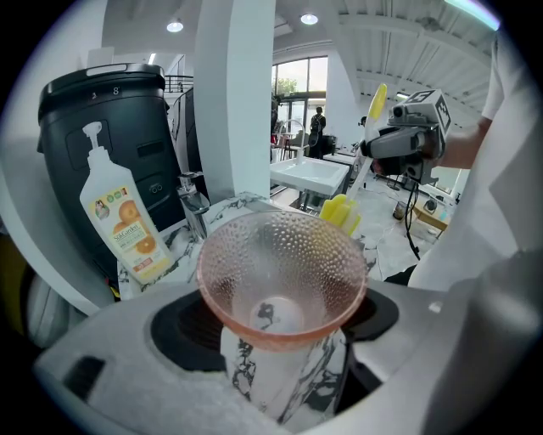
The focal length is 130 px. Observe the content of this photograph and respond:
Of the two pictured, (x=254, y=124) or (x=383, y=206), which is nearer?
(x=254, y=124)

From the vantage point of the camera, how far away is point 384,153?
128 millimetres

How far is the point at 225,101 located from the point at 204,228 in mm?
363

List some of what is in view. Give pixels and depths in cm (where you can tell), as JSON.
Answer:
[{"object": "chrome faucet", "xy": [194, 204], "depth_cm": 19.3}, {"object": "pink dimpled cup", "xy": [281, 273], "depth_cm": 10.5}, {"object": "dark bin", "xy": [127, 127]}]

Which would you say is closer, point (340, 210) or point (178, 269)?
point (340, 210)

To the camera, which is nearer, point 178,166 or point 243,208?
point 243,208

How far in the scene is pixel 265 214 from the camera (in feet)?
0.321

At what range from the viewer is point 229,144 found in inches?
13.90

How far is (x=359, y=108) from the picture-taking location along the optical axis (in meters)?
3.023

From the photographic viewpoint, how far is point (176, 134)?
0.713 metres

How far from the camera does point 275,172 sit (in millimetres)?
730

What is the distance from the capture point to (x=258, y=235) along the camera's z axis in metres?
0.099

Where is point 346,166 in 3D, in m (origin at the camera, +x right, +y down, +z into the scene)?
(0.641, -0.437, 1.016)

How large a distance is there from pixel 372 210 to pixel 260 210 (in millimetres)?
2386

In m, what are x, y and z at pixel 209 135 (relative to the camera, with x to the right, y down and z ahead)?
(-0.240, -0.294, 0.393)

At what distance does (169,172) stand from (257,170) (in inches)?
15.73

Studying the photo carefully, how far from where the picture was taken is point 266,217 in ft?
0.323

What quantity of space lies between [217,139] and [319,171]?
2.351 feet
